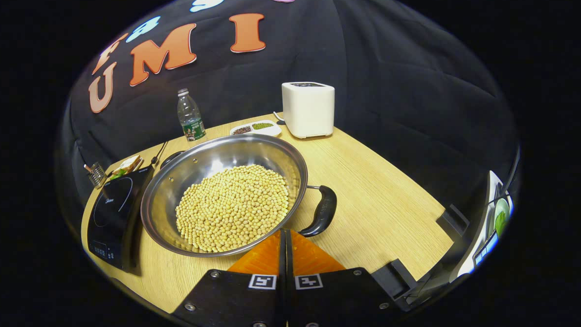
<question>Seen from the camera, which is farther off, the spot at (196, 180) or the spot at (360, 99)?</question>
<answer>The spot at (360, 99)</answer>
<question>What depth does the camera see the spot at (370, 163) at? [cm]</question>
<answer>30.9 centimeters</answer>
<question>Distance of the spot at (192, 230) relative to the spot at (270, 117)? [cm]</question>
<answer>54.5 centimeters</answer>
